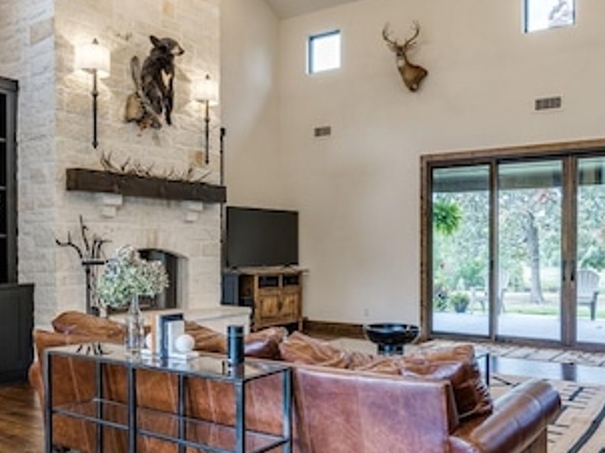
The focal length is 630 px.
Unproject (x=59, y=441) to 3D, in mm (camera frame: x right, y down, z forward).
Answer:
(-1483, 1318, 3818)

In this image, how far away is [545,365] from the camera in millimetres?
6575

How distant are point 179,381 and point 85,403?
3.03 feet

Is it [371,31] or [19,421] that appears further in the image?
[371,31]

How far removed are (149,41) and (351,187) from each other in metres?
3.50

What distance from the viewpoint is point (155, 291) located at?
10.5 feet

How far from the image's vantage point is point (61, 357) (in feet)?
11.5

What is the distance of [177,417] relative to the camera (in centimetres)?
290

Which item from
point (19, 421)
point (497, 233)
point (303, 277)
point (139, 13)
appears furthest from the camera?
point (303, 277)

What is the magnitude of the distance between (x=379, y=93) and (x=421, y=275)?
258 cm

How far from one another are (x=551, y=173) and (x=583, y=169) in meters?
0.36

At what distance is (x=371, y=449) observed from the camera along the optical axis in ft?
8.21

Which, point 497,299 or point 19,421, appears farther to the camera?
point 497,299

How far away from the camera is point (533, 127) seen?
25.1ft

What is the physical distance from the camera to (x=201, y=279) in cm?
726

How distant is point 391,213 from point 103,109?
4.08m

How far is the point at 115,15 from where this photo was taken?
644 cm

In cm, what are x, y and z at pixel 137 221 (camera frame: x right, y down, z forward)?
(-170, -4, 658)

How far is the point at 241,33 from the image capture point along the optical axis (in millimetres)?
9113

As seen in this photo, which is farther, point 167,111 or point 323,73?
point 323,73

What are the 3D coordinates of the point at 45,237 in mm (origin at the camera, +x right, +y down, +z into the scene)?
(-2374, 111, 5886)

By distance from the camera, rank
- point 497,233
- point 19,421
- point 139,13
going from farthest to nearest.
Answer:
point 497,233, point 139,13, point 19,421

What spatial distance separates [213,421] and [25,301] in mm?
3766
